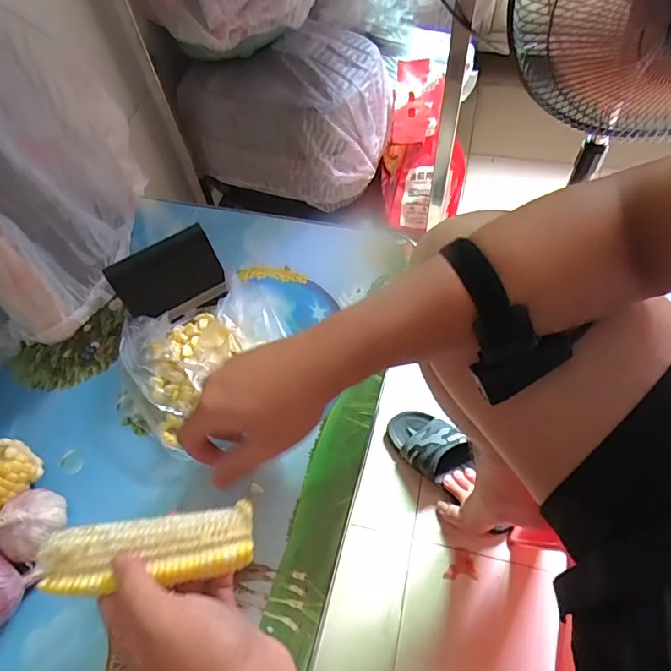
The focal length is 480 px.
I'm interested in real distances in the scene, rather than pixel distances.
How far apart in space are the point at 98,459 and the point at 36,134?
290mm

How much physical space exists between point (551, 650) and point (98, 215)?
34.37 inches

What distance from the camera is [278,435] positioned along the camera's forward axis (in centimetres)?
32.0

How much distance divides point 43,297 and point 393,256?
1.092 feet

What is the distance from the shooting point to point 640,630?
31.8 cm

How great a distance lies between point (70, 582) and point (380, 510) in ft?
2.074

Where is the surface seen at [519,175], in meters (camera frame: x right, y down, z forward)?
(0.550, -0.479, 1.421)

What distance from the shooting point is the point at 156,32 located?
2.470ft

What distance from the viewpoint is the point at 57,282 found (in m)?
0.424

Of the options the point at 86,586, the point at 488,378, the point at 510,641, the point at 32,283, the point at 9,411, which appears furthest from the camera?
the point at 510,641

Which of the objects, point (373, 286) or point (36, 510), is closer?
point (36, 510)

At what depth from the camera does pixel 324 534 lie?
0.365 m

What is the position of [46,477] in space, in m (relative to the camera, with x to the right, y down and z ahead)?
(-0.249, 0.122, 0.408)

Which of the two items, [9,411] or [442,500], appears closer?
[9,411]

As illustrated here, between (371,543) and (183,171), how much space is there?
2.520ft

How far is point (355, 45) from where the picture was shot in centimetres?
85.7

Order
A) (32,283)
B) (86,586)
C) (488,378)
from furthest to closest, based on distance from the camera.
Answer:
(32,283), (488,378), (86,586)

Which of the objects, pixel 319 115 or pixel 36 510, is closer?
pixel 36 510

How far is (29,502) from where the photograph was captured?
365mm

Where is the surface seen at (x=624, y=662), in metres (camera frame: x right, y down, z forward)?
(0.197, 0.223, 0.324)

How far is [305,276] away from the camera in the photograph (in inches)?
19.77

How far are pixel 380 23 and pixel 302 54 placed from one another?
0.381m

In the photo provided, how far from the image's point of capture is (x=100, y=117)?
1.701 feet
